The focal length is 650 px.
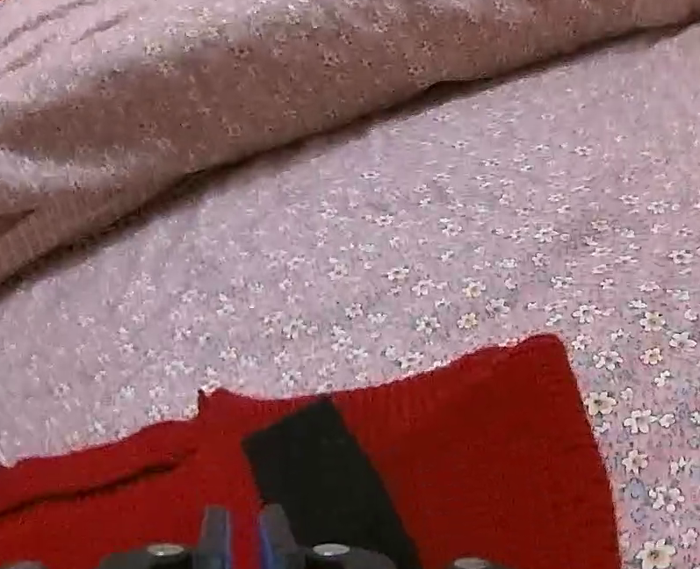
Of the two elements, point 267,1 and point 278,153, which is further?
point 278,153

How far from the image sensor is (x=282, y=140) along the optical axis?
21.48 inches

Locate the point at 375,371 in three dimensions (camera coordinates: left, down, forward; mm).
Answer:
(-12, 39, 295)

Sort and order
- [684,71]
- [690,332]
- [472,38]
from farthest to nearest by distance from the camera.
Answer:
[472,38] → [684,71] → [690,332]

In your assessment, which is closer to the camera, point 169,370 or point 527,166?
point 169,370

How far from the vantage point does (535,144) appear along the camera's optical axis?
1.401 feet

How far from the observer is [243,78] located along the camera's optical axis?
1.644 ft

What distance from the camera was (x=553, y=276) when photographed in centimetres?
30.8

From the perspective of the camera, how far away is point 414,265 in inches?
13.97

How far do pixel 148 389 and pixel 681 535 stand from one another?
0.888 ft

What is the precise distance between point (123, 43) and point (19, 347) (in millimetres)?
259

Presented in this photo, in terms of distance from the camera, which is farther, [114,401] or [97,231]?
[97,231]

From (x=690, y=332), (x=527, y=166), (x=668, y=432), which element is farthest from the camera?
(x=527, y=166)

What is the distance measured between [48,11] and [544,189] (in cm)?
92.0

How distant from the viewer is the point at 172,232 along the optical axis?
50.0 centimetres

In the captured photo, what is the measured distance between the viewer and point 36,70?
49.8 cm

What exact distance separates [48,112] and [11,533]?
35.7cm

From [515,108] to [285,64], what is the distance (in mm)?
182

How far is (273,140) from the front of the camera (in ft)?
1.776

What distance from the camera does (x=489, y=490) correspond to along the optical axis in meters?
0.189

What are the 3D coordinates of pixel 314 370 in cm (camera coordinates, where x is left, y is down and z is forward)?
(1.6, 4.1, 30.9)

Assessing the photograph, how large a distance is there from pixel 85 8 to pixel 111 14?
0.106m

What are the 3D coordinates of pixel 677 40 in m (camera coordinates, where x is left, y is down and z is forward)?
(-0.308, -0.228, 0.520)
